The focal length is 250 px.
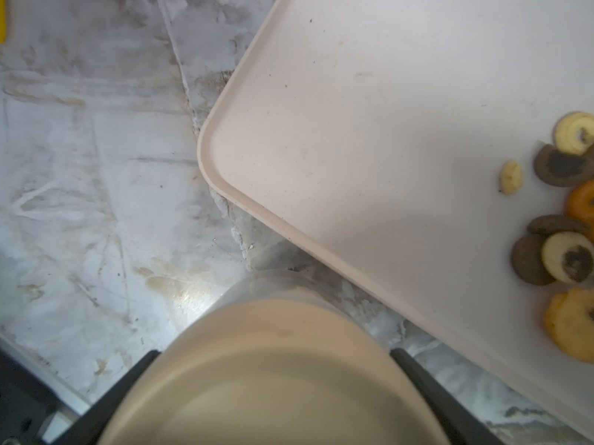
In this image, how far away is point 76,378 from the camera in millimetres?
176

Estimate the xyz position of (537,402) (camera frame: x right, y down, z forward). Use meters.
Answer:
(0.153, 0.108, 0.174)

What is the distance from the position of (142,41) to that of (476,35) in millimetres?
253

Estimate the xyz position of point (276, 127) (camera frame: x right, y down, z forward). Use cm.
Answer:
(-1.6, -6.6, 18.3)

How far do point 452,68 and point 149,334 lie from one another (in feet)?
0.935

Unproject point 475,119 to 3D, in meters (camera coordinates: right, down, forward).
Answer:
(0.123, -0.067, 0.184)

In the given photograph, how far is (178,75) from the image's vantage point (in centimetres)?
18.9

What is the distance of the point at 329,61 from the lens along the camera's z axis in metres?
0.186

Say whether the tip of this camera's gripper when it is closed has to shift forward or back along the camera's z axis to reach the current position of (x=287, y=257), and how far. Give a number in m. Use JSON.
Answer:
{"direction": "forward", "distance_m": 0.087}

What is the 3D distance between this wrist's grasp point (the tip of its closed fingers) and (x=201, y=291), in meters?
0.107

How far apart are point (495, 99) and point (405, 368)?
18.9 cm

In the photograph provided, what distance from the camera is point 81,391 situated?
175 millimetres

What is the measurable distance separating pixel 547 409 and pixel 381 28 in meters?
0.263

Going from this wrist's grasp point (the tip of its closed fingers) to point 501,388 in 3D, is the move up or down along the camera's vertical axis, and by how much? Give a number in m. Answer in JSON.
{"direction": "down", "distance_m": 0.053}

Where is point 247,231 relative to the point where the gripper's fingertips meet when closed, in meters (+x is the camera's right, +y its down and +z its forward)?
(-0.030, -0.044, 0.088)

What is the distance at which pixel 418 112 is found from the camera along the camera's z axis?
18.4cm

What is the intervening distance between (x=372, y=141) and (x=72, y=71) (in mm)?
247

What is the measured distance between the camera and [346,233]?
0.179 metres

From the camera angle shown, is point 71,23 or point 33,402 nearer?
point 33,402

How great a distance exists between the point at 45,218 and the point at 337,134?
0.237 m

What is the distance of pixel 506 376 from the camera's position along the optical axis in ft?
0.574

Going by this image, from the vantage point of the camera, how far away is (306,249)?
174 mm

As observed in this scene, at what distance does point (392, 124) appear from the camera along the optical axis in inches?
7.23
